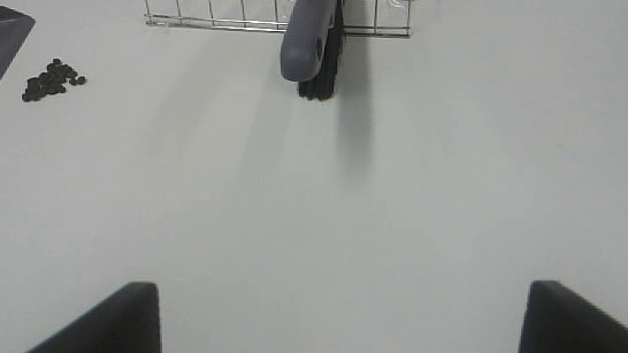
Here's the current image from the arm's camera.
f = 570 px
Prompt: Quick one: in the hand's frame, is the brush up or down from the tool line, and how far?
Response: Up by 3.5 centimeters

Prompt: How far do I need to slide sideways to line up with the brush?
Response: Left by 1.0 centimeters

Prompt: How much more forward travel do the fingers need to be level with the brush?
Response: Approx. 36.5 centimeters

